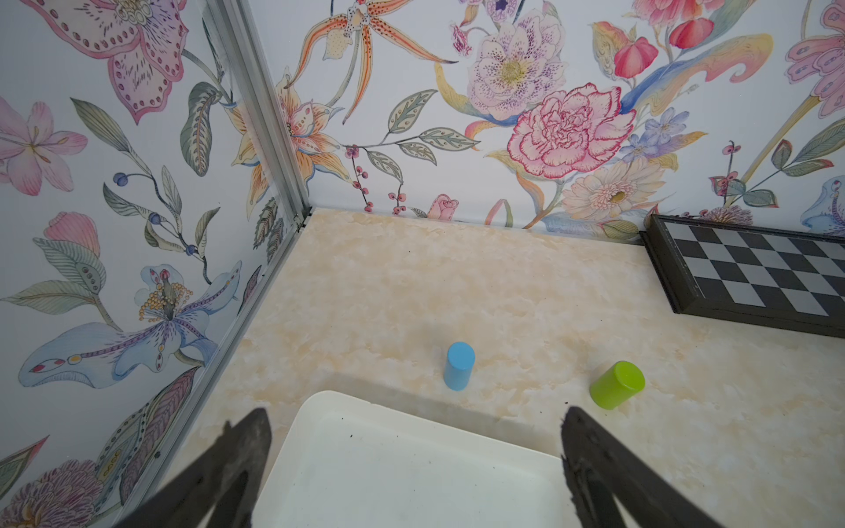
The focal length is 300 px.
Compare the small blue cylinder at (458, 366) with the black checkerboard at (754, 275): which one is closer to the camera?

the small blue cylinder

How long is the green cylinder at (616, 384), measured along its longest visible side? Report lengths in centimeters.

6.0cm

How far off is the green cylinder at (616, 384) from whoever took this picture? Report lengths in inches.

11.9in

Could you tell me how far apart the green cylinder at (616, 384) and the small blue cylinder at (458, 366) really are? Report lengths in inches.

6.4in

